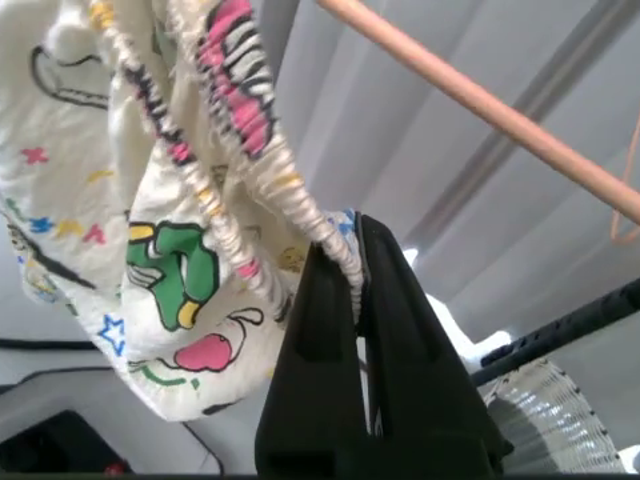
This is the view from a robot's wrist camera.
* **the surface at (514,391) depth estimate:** 77.9 cm
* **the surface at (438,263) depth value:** 117.3 cm
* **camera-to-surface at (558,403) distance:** 77.1 cm
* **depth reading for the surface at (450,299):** 119.1 cm
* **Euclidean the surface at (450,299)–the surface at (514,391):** 42.7 cm
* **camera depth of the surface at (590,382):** 102.5 cm
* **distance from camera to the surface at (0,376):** 84.7 cm
